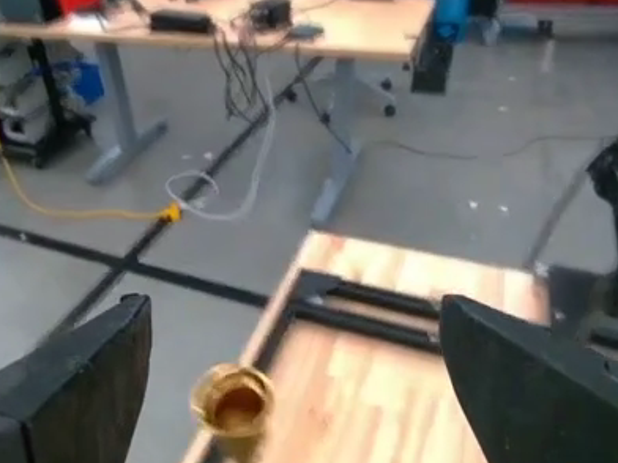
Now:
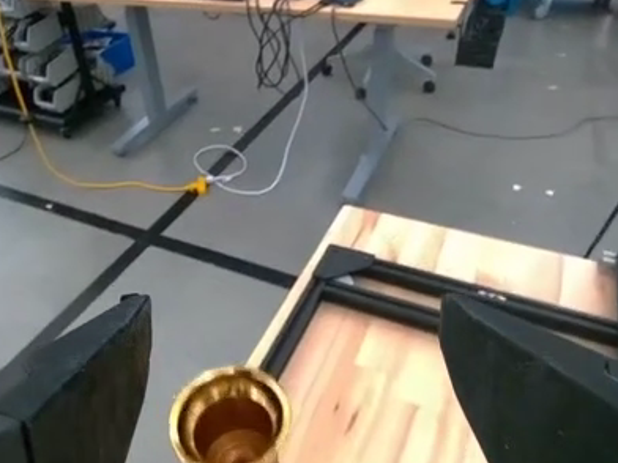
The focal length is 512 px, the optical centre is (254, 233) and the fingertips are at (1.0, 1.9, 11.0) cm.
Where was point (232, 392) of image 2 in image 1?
[237, 384]
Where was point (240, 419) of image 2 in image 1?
[242, 404]
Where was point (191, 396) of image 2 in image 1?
[208, 385]
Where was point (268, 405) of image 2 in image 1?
[262, 392]
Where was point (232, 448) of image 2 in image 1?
[238, 422]
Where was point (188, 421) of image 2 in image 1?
[209, 402]
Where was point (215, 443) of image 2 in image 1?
[226, 419]
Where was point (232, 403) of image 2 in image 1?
[237, 393]
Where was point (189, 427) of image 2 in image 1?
[211, 407]
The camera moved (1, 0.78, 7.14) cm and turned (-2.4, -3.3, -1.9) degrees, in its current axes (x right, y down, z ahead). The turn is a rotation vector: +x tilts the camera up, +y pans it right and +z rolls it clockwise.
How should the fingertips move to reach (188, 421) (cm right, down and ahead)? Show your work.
Match in image 1: (209, 402)
Lens distortion: small
With the camera's turn undone = (209, 402) rotated by (2.4, 3.3, 1.9) degrees = (234, 377)
Disparity in x = 234 - 188 = 46 px
Pixels from centre = 234 - 254 = -20 px
Depth = (focal length * move right - pixels from centre * move ahead) / disparity = (512 * 1 - (-20) * 7.14) / 46 = (512 - (-142.8)) / 46 = 654.8 / 46 = 14.2 cm
Right of the camera = (x - centre x) * depth / focal length = (188 - 254) * 14.2 / 512 = -1.8 cm
Down from the camera = (y - centre y) * depth / focal length = (421 - 233) * 14.2 / 512 = 5.2 cm
Offset = (right, down, depth) - fingertips = (-1.8, 5.2, 14.2) - (1.0, 1.9, 11.0) = (-2.8, 3.3, 3.2) cm
Between the fingers? no
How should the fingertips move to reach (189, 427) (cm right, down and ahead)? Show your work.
Match in image 1: (211, 407)
Lens distortion: small
With the camera's turn undone = (211, 407) rotated by (2.4, 3.3, 1.9) degrees = (236, 382)
Disparity in x = 236 - 189 = 47 px
Pixels from centre = 236 - 254 = -18 px
Depth = (focal length * move right - pixels from centre * move ahead) / disparity = (512 * 1 - (-18) * 7.14) / 47 = (512 - (-128.52)) / 47 = 640.52 / 47 = 13.6 cm
Right of the camera = (x - centre x) * depth / focal length = (189 - 254) * 13.6 / 512 = -1.7 cm
Down from the camera = (y - centre y) * depth / focal length = (427 - 233) * 13.6 / 512 = 5.2 cm
Offset = (right, down, depth) - fingertips = (-1.7, 5.2, 13.6) - (1.0, 1.9, 11.0) = (-2.7, 3.3, 2.6) cm
Between the fingers? no
